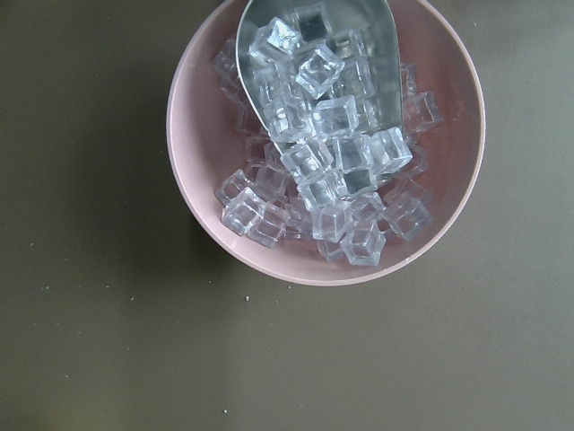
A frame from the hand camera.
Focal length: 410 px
From the surface at <32, 70> to the surface at <7, 41> it is 3.3 cm.
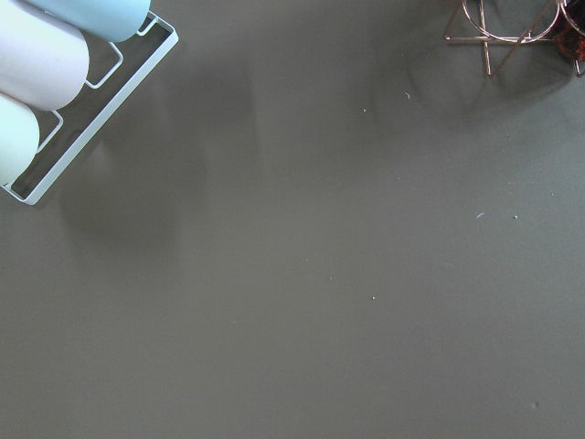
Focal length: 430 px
From the surface at <216, 187> to the surface at <326, 413> it is 22.7 cm.
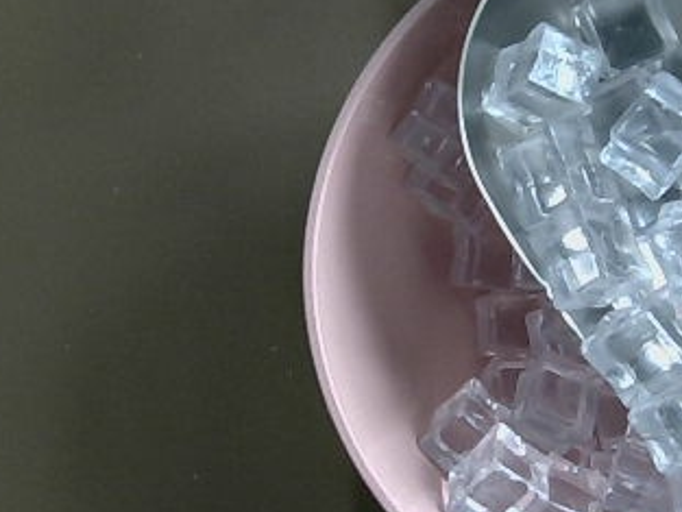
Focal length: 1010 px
From the surface at <406, 338> to the surface at <589, 55> it is 10.2 cm.
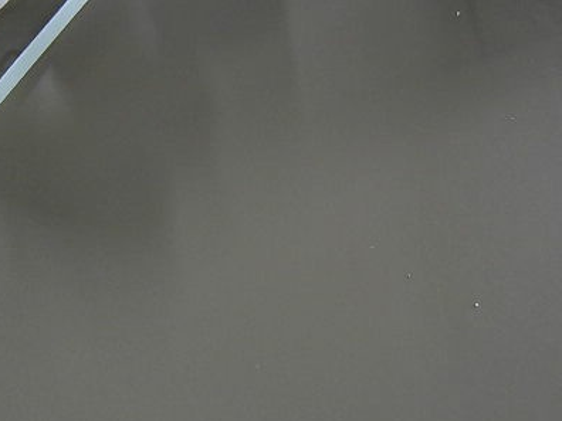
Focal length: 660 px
From the surface at <542, 366> to the surface at <158, 306> it is 22.4 cm.
